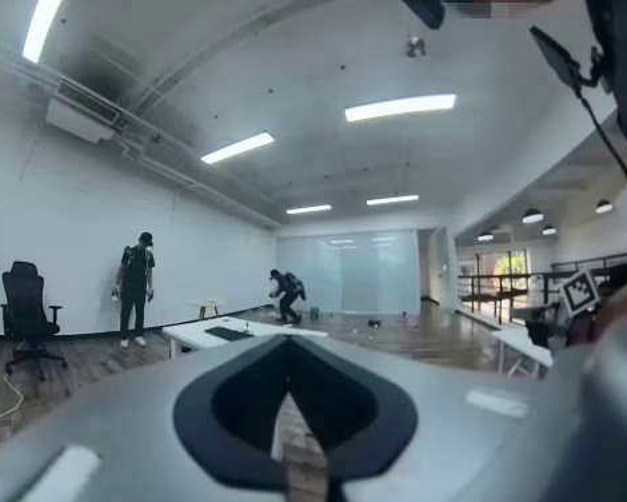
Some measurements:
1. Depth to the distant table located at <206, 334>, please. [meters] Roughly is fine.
It's 1.0 m away.
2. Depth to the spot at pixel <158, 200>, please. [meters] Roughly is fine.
It's 2.8 m away.
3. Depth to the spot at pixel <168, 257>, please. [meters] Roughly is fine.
It's 3.0 m away.
